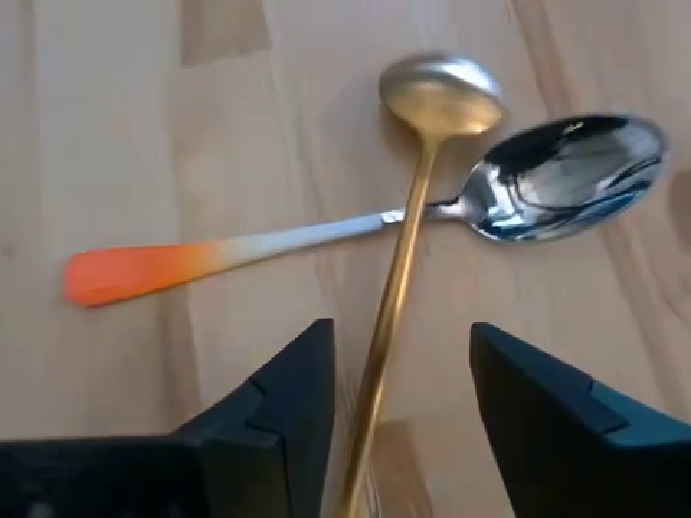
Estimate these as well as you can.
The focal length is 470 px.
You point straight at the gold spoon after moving 0.010m right and 0.054m up.
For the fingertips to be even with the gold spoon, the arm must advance 0.056m.
